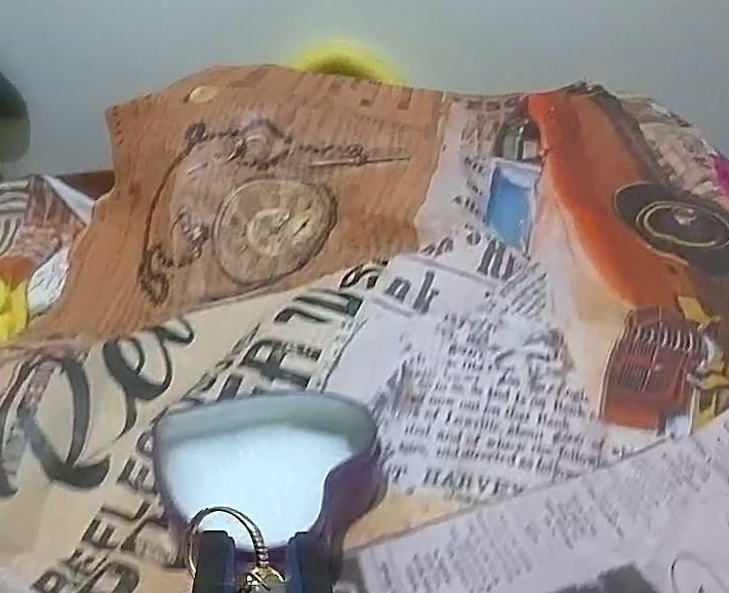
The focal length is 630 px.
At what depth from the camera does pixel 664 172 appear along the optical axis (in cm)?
66.2

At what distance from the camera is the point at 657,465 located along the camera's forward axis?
28.1 cm

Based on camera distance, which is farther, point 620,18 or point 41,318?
point 620,18

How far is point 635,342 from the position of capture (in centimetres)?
36.5

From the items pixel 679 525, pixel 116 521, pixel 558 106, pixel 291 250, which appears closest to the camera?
pixel 679 525

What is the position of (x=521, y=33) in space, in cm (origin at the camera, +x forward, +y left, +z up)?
(133.5, -37.4, 60.3)

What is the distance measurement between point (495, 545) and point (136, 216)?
1.830ft

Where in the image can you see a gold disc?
[265,589]

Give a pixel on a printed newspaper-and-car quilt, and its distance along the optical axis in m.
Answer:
(629, 541), 0.242 m

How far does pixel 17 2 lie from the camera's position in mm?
1401

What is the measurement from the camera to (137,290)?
24.32 inches

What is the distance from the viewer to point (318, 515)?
0.228 m

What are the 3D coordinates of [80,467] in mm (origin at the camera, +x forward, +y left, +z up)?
(301, 149, -88)

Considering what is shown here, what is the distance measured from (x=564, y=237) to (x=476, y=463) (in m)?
0.370

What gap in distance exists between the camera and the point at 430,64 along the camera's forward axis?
4.633 feet

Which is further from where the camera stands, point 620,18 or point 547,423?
point 620,18

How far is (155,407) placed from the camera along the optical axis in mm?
355

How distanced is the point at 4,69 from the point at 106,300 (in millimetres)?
1326

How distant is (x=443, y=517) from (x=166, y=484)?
12.0 cm
